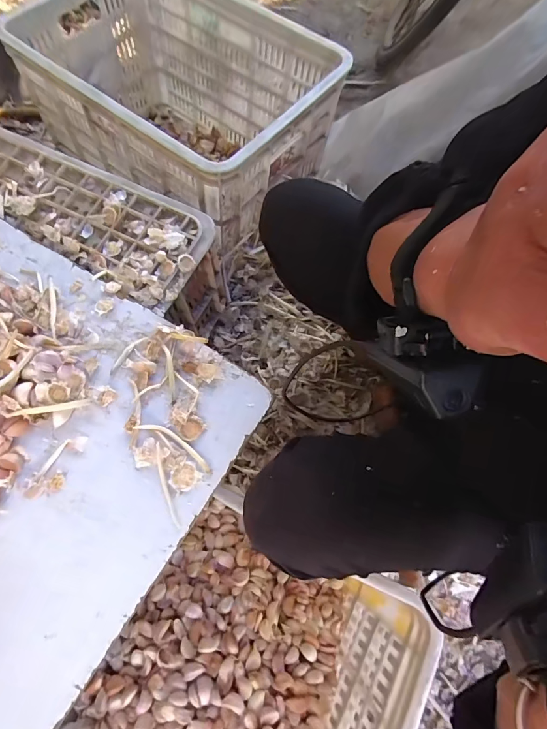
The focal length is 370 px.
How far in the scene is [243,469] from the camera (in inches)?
24.80

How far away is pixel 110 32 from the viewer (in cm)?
73.1

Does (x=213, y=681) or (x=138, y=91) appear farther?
(x=138, y=91)

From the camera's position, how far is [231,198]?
0.600 meters

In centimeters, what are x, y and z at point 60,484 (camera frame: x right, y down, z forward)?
(-22.6, 12.7, 36.8)

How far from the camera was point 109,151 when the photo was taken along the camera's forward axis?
65.5 cm

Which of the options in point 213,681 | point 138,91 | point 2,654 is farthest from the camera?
point 138,91

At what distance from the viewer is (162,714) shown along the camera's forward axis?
0.469 meters

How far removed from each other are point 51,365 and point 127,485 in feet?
0.532

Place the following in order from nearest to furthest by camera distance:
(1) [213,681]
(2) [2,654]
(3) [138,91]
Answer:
(2) [2,654], (1) [213,681], (3) [138,91]

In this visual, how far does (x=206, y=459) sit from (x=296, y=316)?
38.2cm

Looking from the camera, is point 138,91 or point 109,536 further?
point 138,91

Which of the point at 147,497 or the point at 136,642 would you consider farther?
the point at 136,642

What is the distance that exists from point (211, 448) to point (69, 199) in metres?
0.414

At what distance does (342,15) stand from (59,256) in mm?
1218

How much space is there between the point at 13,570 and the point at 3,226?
0.425 m

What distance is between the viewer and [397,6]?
1190 millimetres

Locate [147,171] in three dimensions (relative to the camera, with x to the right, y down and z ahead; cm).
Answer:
(-22.1, -33.1, 63.4)

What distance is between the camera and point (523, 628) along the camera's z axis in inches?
6.21

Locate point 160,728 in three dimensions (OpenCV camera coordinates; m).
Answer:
(-0.151, 0.483, 0.463)

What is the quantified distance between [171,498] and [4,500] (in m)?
0.172

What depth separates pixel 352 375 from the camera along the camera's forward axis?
0.664 metres

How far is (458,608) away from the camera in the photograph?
2.227 feet
